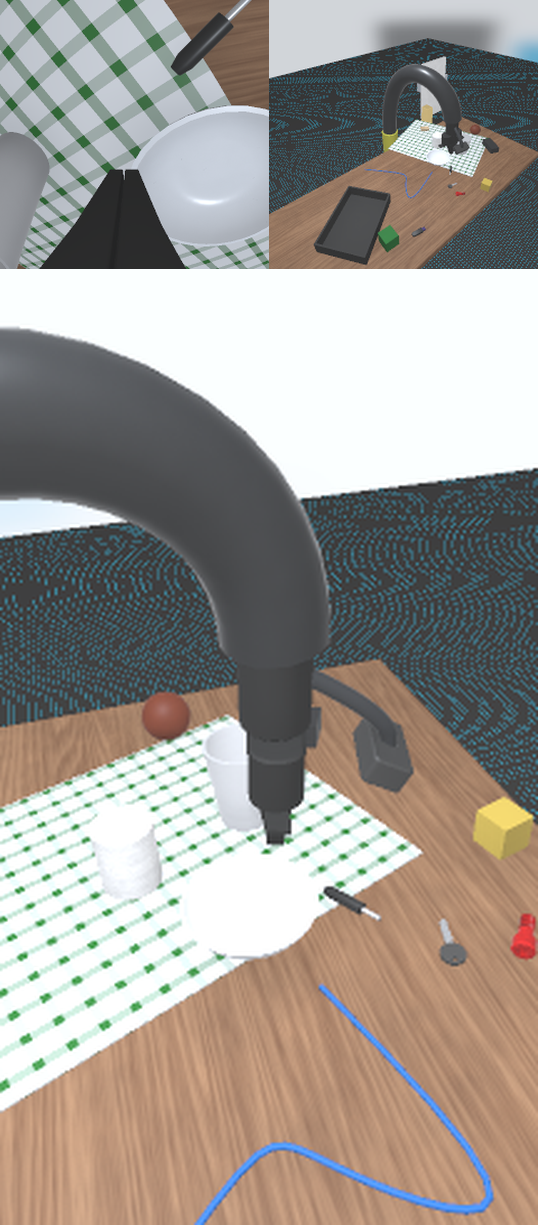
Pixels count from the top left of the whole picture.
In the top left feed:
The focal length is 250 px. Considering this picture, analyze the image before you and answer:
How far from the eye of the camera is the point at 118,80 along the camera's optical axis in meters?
0.137

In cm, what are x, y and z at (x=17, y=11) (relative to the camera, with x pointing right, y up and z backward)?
(-6.9, 7.0, -12.1)

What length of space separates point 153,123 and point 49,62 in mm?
71

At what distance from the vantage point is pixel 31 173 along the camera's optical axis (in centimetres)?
14.9

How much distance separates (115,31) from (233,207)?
14.3cm

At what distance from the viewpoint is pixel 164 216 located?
0.541 ft

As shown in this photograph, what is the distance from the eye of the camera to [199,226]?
169mm

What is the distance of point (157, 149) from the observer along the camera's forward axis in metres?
0.141

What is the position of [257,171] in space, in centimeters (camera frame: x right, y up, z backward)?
(8.3, -2.6, -15.3)

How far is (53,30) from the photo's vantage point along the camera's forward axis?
0.125 m

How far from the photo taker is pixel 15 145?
15.3 cm

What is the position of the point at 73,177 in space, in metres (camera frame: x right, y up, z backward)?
(-0.046, -0.032, -0.180)

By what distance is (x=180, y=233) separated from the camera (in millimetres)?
165

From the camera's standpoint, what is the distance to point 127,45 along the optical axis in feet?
0.412
